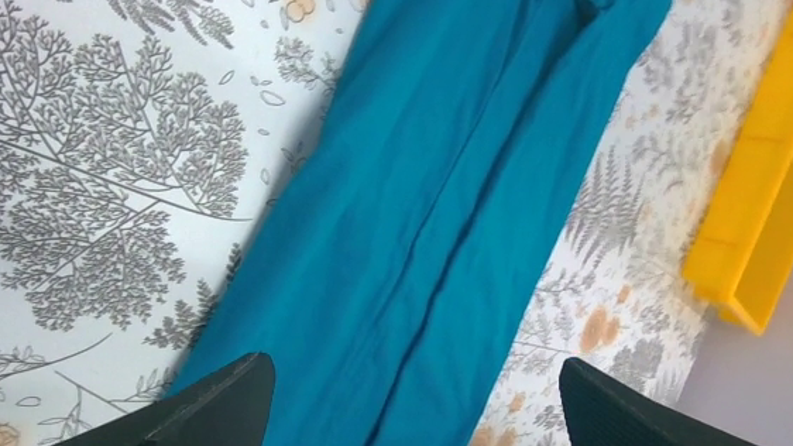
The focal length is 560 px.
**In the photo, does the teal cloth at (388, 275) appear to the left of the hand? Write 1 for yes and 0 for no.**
1

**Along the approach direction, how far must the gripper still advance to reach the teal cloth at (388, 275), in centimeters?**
Roughly 12.0cm.

